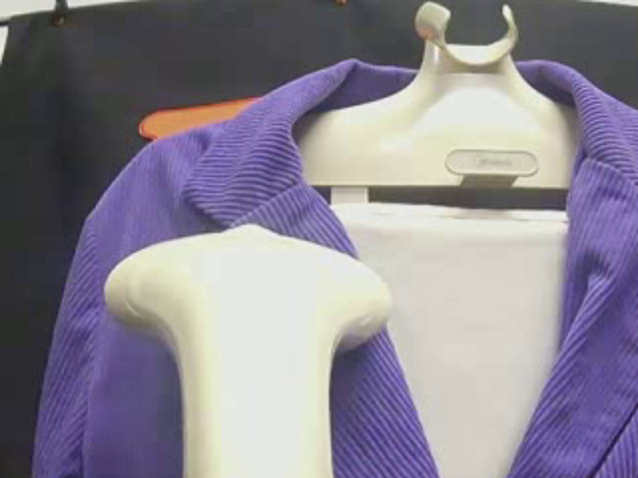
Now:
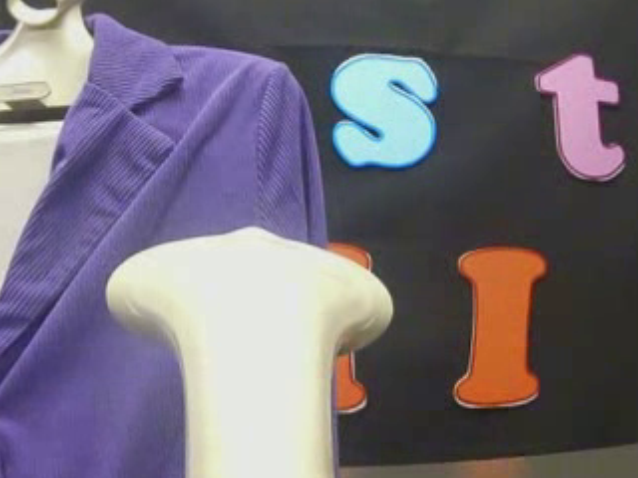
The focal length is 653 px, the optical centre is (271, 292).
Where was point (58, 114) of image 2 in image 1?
[551, 201]
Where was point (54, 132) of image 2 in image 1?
[556, 228]
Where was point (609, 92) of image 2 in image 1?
out of view
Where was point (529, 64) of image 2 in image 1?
out of view
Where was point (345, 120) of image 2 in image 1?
hidden
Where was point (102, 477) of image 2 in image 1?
out of view
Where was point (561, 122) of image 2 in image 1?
out of view
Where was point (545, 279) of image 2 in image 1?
out of view
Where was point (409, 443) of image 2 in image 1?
out of view
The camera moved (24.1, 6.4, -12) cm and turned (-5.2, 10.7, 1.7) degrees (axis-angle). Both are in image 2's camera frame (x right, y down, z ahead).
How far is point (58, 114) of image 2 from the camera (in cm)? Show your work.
Same point in image 1: (551, 201)
Lens distortion: too large to triangulate
Depth by eye ≈ 46.2 cm
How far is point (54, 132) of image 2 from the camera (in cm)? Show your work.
Same point in image 1: (556, 228)
Lens distortion: too large to triangulate
Depth by eye ≈ 44.8 cm
